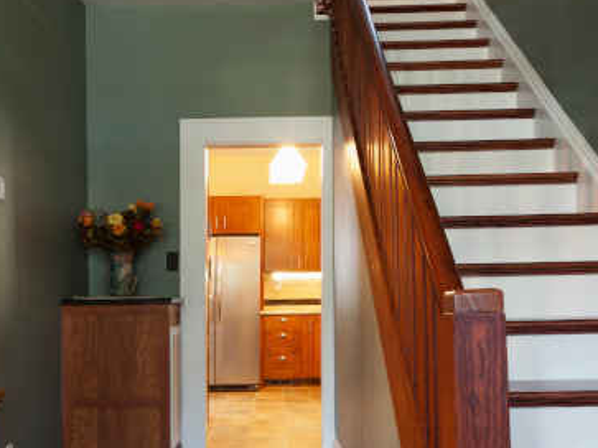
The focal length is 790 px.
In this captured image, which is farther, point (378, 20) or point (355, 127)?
point (378, 20)

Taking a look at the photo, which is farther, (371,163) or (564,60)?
(564,60)

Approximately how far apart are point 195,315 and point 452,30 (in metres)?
2.36

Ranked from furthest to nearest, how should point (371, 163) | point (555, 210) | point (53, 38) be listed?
point (53, 38), point (555, 210), point (371, 163)

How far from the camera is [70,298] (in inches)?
166

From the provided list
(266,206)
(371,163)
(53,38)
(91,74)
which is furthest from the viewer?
(266,206)

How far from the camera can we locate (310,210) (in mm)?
9814

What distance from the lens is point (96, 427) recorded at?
4.16m

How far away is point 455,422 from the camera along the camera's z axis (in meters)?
1.51

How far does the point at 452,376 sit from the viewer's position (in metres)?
1.53

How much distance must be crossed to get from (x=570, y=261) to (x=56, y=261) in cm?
251

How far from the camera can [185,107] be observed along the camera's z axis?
4970 millimetres

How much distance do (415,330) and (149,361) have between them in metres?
2.51

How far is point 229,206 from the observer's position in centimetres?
949

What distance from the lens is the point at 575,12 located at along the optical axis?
369cm

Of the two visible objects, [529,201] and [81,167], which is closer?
[529,201]

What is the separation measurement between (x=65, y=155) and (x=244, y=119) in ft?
3.85

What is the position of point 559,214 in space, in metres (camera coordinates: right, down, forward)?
(0.99, -0.03, 3.17)

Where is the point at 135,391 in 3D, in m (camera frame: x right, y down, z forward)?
(-0.88, 0.91, 4.20)

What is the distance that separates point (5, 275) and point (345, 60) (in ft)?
6.16

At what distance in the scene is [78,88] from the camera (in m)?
4.71

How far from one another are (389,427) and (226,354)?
6.51 metres

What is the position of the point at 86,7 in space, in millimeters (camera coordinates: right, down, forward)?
(-1323, -1343, 4948)
